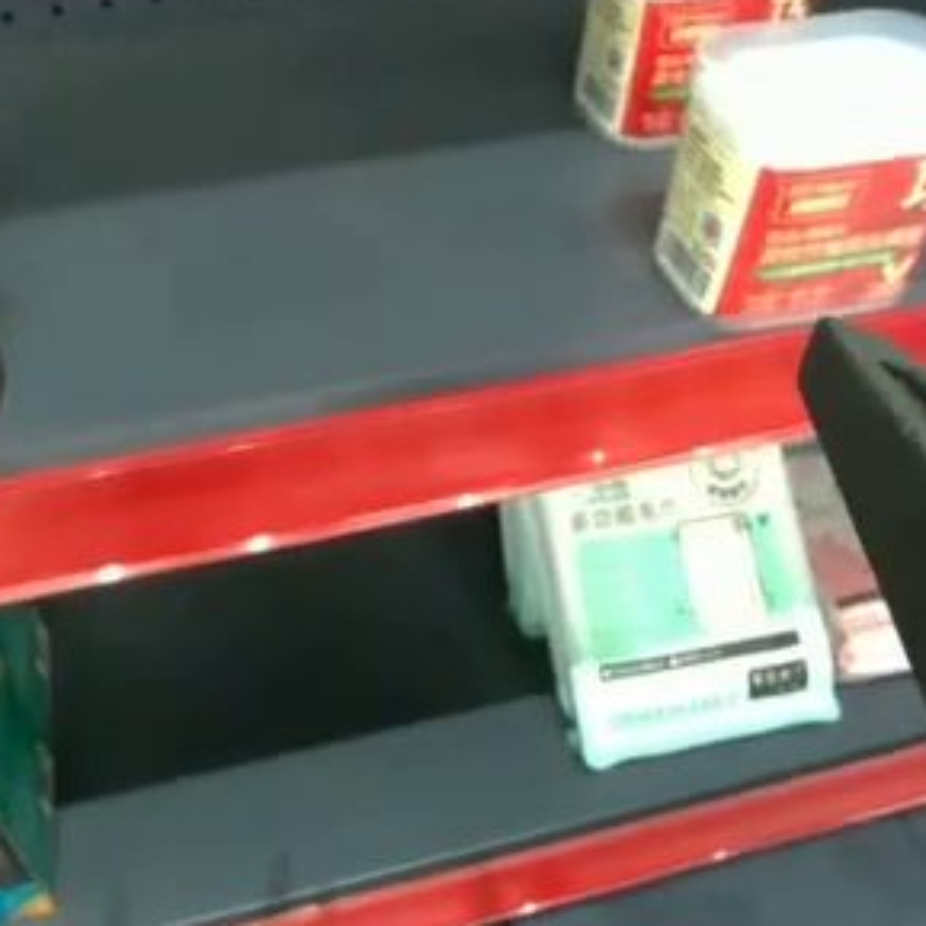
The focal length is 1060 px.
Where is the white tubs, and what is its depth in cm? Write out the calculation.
Position in the image: (815, 165)
Opposite edges: (725, 326), (882, 11)
Span in the image = sqrt((882 - 725)^2 + (326 - 11)^2) = 352 px
Actual span ≈ 11.0 cm
Depth = focal length * actual span / span in the image = 1060 * 11.0 / 352 = 33.1 cm
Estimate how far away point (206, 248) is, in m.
0.40
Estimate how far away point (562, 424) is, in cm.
34.7
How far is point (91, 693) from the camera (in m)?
0.70
